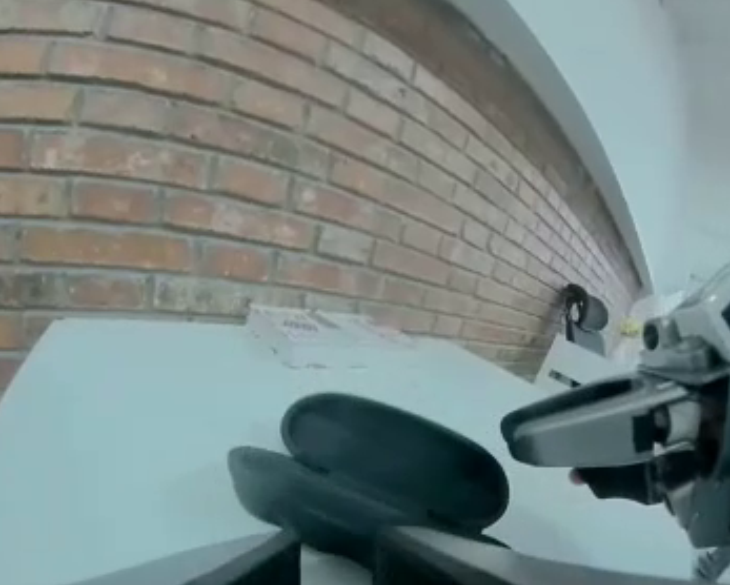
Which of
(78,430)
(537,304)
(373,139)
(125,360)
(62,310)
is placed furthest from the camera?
(537,304)

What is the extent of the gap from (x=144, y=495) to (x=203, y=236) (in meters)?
0.37

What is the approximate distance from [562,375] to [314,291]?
843 millimetres

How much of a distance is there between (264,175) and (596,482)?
516mm

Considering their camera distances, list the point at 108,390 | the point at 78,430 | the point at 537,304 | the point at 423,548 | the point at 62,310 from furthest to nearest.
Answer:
the point at 537,304
the point at 62,310
the point at 108,390
the point at 78,430
the point at 423,548

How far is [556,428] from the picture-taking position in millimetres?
156

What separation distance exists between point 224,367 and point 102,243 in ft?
0.80

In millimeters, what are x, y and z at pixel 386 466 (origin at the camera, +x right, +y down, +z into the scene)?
(17, 115, 192)

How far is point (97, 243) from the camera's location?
0.34m

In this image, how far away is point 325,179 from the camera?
52.6 centimetres

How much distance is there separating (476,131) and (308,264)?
0.51m

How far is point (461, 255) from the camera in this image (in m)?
0.78

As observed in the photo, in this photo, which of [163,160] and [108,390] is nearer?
[108,390]

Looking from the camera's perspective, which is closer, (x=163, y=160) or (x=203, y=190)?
(x=163, y=160)

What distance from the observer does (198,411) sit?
226mm

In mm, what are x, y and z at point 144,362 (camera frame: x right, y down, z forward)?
(-226, 62, 275)

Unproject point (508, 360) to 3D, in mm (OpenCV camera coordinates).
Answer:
(516, 225, 1088)

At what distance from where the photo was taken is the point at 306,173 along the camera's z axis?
50.5cm

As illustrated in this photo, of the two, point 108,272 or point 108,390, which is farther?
point 108,272

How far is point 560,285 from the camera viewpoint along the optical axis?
3.963ft

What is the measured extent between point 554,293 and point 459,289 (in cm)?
62.6

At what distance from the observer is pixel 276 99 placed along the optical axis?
45.0 cm

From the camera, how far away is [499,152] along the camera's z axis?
2.569ft
